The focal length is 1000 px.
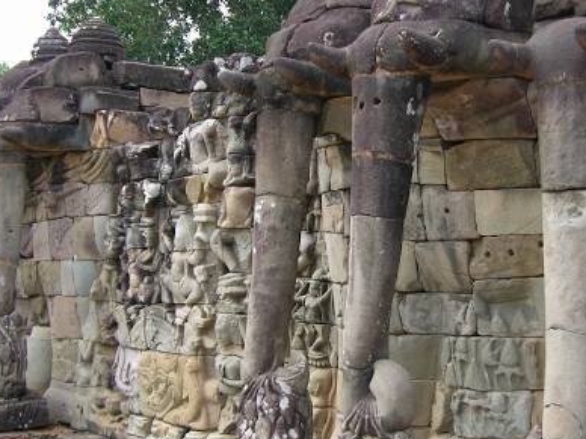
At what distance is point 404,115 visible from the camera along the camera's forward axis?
5.43m

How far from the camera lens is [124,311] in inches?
383

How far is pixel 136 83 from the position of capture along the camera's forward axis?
10932mm

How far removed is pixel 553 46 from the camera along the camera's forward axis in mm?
4951

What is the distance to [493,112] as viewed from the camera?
580cm

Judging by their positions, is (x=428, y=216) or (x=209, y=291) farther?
(x=209, y=291)

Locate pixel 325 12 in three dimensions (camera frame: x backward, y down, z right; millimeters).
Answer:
(-6692, -1389, 218)

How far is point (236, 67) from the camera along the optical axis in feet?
25.8

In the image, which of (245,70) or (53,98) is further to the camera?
(53,98)

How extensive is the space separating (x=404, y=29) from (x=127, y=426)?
5719 millimetres

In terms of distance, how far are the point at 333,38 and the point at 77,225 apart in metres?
4.97

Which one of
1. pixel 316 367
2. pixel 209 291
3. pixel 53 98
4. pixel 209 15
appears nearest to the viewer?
pixel 316 367

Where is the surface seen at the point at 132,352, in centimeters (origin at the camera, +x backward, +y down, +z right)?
(-952, 125, -151)

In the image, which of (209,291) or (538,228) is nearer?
(538,228)

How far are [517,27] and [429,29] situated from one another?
0.58 meters

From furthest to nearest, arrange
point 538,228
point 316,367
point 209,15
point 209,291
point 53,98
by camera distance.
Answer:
point 209,15 > point 53,98 > point 209,291 > point 316,367 > point 538,228

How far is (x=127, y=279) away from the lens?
9.81m

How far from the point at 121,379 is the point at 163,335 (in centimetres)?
98

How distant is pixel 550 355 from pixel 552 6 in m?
1.87

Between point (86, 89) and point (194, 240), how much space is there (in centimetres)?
275

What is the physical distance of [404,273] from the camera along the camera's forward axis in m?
6.50

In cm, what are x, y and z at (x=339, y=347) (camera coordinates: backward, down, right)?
(-685, 88, 32)

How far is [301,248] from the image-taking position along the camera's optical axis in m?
7.34
